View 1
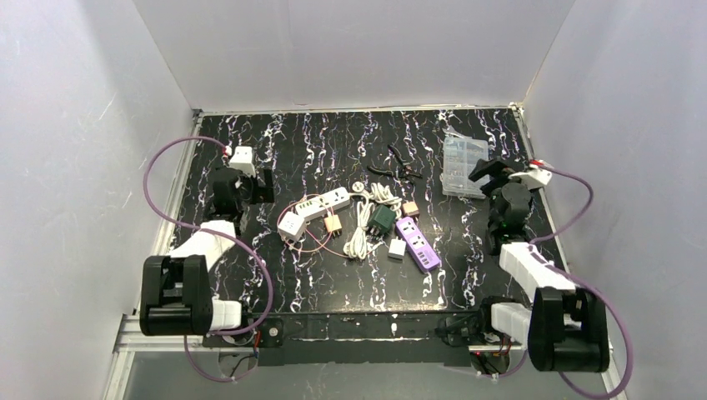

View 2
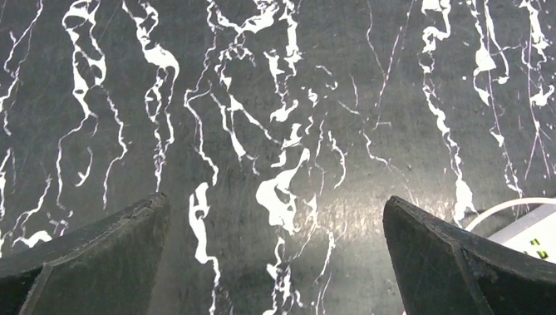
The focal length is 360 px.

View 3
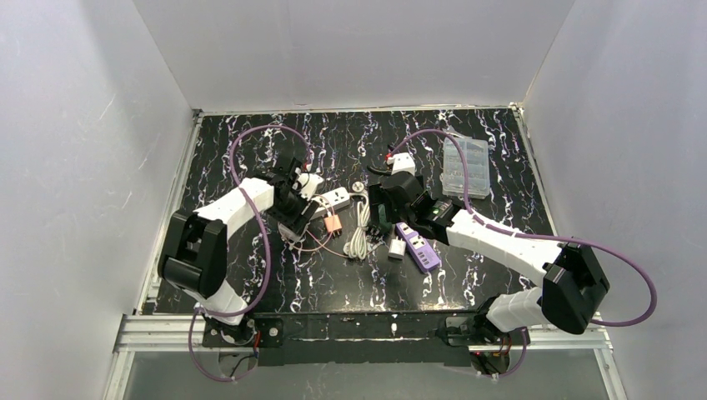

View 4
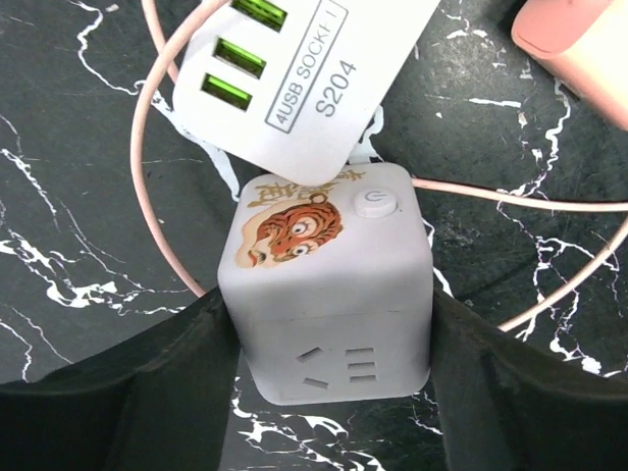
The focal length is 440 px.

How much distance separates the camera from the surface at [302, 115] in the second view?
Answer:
roughly 258 millimetres
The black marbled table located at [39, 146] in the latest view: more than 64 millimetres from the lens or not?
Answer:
yes
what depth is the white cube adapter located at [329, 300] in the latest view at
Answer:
roughly 112 millimetres
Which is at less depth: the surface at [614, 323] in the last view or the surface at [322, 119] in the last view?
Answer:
the surface at [322, 119] in the last view
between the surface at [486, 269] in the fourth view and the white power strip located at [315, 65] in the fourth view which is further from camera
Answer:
the surface at [486, 269] in the fourth view
